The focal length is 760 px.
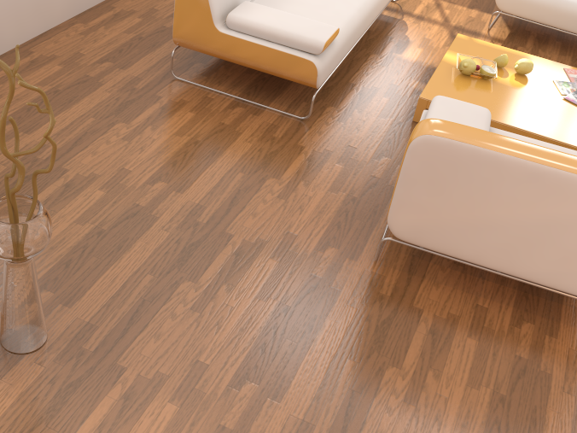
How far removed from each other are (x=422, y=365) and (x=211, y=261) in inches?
34.5

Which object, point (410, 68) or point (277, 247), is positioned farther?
point (410, 68)

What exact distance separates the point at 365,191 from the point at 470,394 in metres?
1.14

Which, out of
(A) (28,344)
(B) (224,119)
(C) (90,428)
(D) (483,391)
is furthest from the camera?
(B) (224,119)

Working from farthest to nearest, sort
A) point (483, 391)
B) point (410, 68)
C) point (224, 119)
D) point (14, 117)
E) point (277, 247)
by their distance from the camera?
point (410, 68)
point (224, 119)
point (14, 117)
point (277, 247)
point (483, 391)

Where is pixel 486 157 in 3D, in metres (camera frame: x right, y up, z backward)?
(0.68, 0.20, -2.64)

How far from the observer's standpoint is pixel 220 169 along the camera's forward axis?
3430 mm

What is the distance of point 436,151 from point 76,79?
207 cm

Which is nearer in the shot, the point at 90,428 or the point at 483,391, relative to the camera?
the point at 90,428

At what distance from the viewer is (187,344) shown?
2586mm

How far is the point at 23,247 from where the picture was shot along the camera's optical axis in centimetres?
214

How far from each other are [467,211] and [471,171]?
0.17m

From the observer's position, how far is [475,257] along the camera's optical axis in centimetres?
288

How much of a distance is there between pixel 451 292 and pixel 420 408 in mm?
619

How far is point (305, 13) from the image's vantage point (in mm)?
4093

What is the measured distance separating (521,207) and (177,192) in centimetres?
141

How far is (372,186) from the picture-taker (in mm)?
3509

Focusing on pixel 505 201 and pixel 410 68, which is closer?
pixel 505 201

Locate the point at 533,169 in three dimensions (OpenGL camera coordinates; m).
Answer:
(0.83, 0.16, -2.61)

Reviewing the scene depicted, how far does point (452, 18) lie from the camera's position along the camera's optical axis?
17.5 feet

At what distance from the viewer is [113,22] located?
4469 mm

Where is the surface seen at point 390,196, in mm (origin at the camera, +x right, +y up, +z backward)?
(464, 95, -3472)

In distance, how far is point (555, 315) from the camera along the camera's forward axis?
9.84 ft
